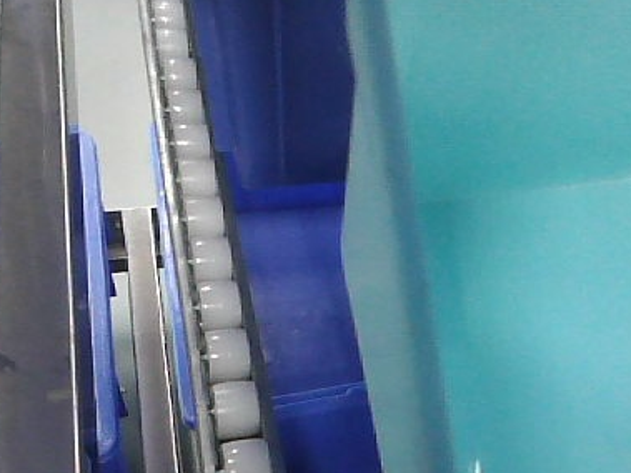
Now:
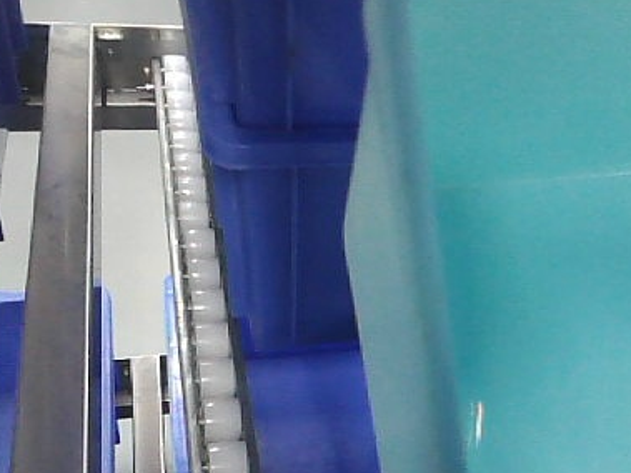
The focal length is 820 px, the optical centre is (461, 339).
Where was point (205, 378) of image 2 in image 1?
[193, 220]
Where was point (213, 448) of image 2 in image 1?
[205, 291]
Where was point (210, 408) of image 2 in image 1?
[200, 250]
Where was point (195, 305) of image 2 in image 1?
[179, 142]
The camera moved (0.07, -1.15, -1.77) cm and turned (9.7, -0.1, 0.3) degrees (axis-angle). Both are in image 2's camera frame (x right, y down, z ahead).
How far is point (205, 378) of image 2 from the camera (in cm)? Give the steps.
In image 1: (193, 220)
Lens distortion: small
Corrected for the turn = (193, 220) rotated by (-9.7, 0.1, -0.3) degrees = (197, 361)
Shift in y = 361 − 378 = -17 px
Pixels from centre = 361 − 339 = 22 px
Depth = (focal length × move down − pixels from centre × move ahead) ÷ shift = (820 × (-1.15) − 22 × (-1.77)) ÷ (-17) = (-943 − (-38.94)) ÷ (-17) = -904.06 ÷ (-17) = 53.2 cm
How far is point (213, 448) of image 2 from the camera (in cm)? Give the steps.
In image 1: (205, 291)
Lens distortion: small
Corrected for the turn = (205, 291) rotated by (-9.7, 0.1, -0.3) degrees = (206, 432)
Shift in y = 432 − 448 = -16 px
Pixels from centre = 432 − 339 = 93 px
Depth = (focal length × move down − pixels from centre × move ahead) ÷ shift = (820 × (-1.15) − 93 × (-1.77)) ÷ (-16) = (-943 − (-164.61)) ÷ (-16) = -778.39 ÷ (-16) = 48.6 cm
